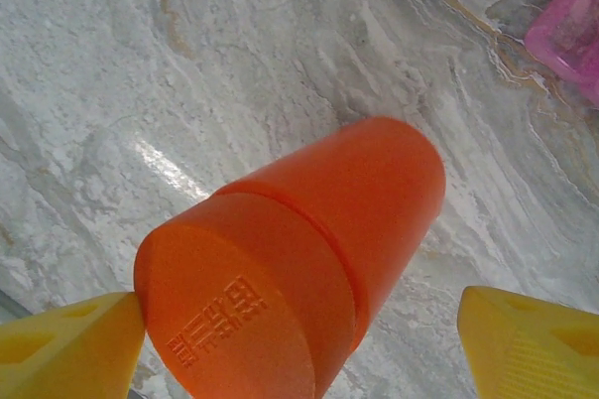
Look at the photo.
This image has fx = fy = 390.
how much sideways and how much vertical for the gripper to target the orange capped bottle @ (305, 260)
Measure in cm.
Right 0.1 centimeters and up 1.7 centimeters

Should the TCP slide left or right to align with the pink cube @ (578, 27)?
Right

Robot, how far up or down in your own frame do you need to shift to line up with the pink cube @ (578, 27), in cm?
Up 5.4 centimeters

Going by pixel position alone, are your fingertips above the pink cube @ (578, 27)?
No

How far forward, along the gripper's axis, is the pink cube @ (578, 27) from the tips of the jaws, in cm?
9.7 centimeters

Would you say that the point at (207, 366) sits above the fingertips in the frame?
No

